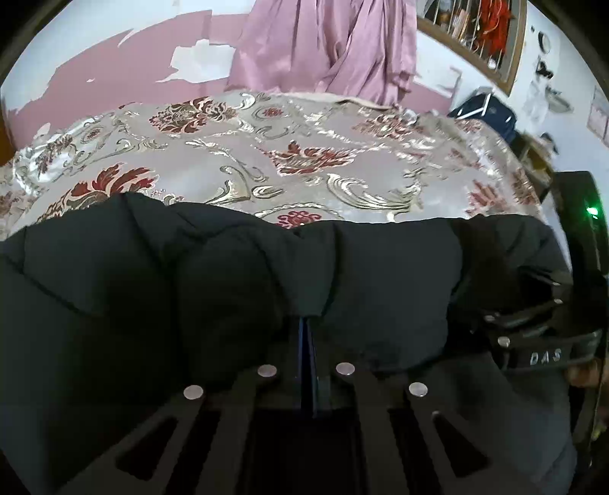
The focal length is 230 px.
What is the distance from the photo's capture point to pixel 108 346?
0.081 m

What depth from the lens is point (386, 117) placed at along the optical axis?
63.3cm

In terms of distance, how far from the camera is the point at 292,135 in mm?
384

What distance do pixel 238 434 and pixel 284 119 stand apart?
49.4 centimetres

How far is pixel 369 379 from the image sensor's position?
0.072 meters

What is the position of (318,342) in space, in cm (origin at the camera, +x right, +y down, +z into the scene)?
(0.8, 3.1, 9.3)

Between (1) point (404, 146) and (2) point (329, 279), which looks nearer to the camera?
(2) point (329, 279)

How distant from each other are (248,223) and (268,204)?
0.062m

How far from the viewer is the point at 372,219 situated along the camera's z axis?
19.1 centimetres

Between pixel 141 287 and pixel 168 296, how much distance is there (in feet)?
0.050

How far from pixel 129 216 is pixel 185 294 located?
5.9 centimetres

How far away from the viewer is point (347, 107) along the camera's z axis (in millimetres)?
576

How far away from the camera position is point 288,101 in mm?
451

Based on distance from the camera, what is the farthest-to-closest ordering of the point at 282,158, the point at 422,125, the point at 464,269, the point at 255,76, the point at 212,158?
the point at 422,125 → the point at 255,76 → the point at 282,158 → the point at 212,158 → the point at 464,269

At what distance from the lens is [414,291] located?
0.412 feet

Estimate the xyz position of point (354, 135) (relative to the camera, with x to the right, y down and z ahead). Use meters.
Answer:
(0.117, -0.277, 0.435)

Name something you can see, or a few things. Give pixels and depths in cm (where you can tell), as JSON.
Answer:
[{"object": "wood-framed barred window", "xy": [475, 34]}, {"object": "bed", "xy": [236, 152], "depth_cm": 25.5}, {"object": "dark blue bag", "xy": [483, 110]}, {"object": "large black padded jacket", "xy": [133, 289], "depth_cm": 9.6}]

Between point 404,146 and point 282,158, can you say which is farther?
point 404,146
